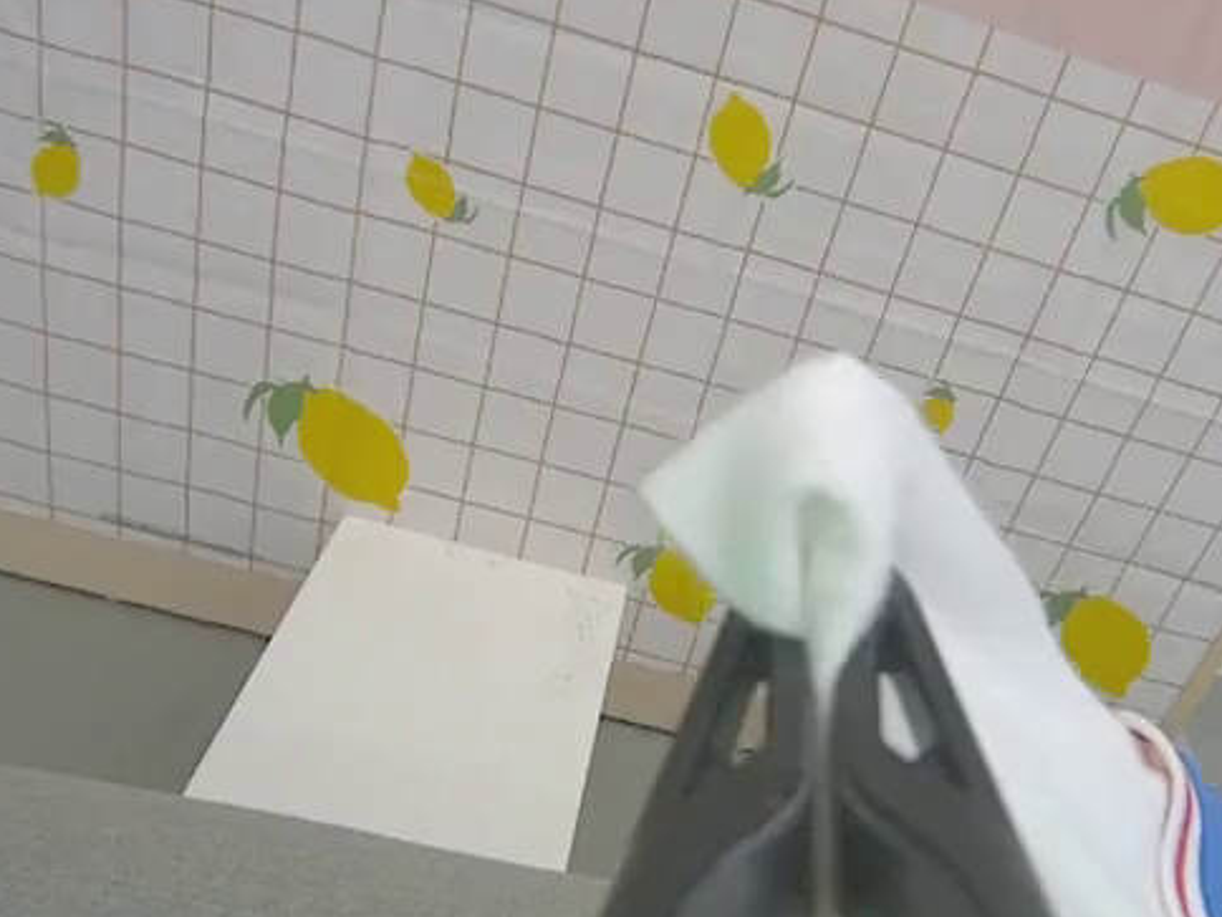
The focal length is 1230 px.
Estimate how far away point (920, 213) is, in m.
0.774
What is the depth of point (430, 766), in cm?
74.4
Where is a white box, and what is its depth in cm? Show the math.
Position in the image: (412, 688)
Edge pixels: (263, 653), (595, 729)
Span in pixels = sqrt((595 - 263)**2 + (729 - 653)**2) = 341 px
True span ~ 21.7 cm
Depth = focal length * true span / span in pixels = 1230 * 21.7 / 341 = 78.3 cm
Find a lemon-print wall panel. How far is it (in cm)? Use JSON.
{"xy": [175, 157], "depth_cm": 75.7}
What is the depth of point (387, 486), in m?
0.894
